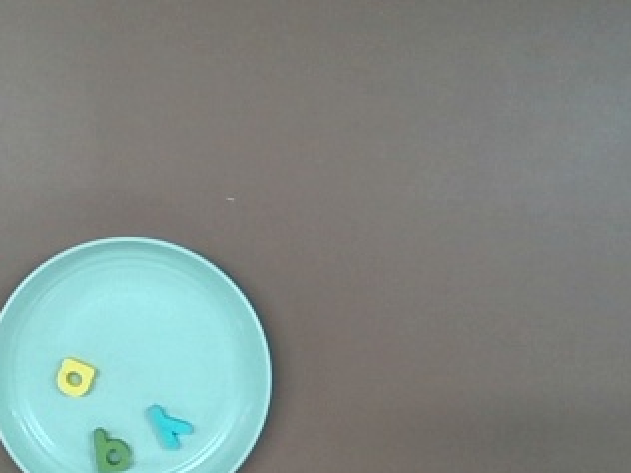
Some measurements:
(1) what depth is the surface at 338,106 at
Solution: Maybe 563 mm.
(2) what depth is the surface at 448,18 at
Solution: Maybe 573 mm.
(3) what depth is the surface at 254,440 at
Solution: Maybe 530 mm.
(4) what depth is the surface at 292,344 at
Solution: Maybe 559 mm.
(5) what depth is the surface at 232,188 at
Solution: Maybe 552 mm.
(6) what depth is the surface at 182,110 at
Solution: Maybe 546 mm.
